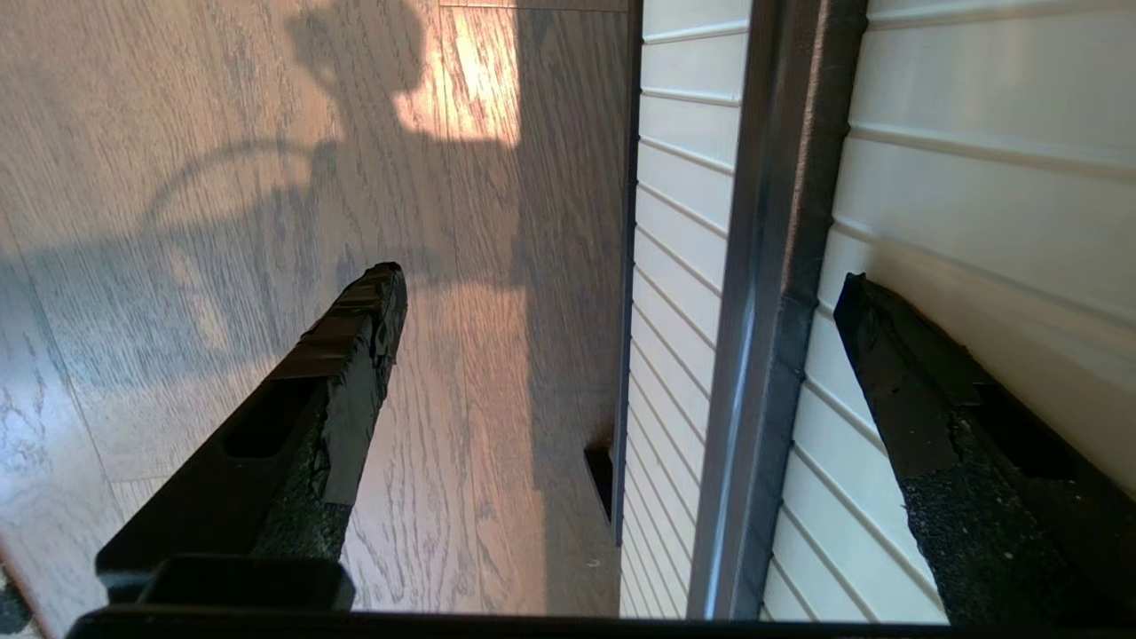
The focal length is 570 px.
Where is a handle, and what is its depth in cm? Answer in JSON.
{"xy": [773, 267], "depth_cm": 14.2}
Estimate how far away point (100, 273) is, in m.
0.358
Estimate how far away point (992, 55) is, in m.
0.091
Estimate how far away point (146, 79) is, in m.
0.323
